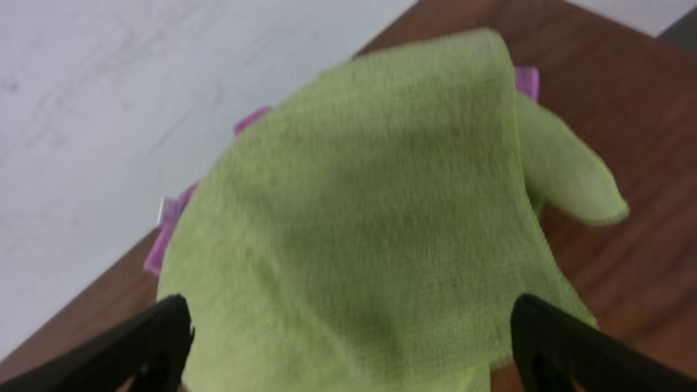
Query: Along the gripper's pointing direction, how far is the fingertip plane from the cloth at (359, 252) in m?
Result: 0.069 m
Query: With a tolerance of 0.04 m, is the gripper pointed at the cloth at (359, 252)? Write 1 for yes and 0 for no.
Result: 1
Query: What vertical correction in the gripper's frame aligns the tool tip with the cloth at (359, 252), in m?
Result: down 0.023 m
